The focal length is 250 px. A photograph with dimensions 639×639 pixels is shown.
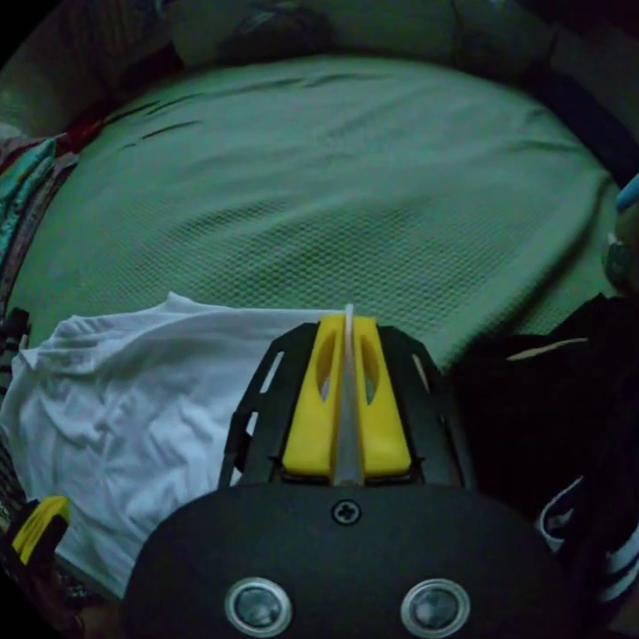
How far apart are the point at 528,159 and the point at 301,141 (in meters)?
0.397

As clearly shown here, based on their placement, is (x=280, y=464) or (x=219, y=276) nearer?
(x=280, y=464)

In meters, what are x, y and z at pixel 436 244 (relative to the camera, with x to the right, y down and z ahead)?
(0.113, -0.075, 0.219)

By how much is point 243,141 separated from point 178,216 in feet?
0.525

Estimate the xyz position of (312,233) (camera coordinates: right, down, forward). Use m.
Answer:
(-0.008, -0.082, 0.229)

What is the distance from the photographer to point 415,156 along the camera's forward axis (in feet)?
0.899

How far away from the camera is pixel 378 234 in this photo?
0.739 feet

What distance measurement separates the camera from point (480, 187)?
24.9cm

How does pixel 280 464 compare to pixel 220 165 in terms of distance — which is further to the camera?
pixel 220 165

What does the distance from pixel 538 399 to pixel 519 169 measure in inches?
15.67

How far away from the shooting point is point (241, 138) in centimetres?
31.6

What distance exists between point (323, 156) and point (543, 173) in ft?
1.265

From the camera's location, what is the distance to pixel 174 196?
0.274 metres

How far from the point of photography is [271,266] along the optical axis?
22.0 cm

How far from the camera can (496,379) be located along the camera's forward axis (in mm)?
106

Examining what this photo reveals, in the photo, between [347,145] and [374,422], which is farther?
[347,145]

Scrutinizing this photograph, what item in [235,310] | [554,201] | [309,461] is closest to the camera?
[309,461]

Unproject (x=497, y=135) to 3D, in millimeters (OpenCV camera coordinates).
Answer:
(321, -359, 310)

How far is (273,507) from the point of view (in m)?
0.046

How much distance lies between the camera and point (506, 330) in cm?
17.4

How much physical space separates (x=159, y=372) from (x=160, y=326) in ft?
0.133

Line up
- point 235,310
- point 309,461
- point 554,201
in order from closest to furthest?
1. point 309,461
2. point 235,310
3. point 554,201

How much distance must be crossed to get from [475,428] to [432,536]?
8.6cm
